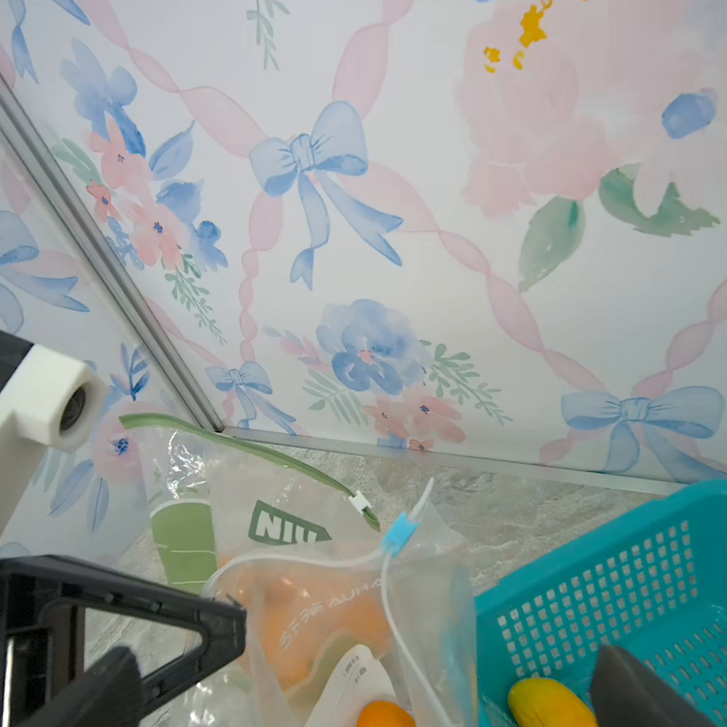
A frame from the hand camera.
If we only count the gripper's forward direction, how far is the teal basket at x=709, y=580 from the fingertips?
234 mm
The teal basket sideways from the fingers: how far?
Right 283 mm
